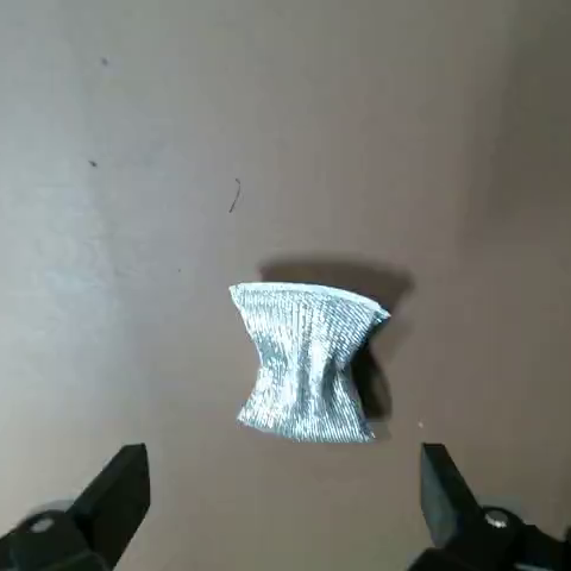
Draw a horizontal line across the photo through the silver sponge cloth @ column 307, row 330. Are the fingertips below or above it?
Below

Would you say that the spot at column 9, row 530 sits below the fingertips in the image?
Yes

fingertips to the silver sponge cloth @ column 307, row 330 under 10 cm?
No

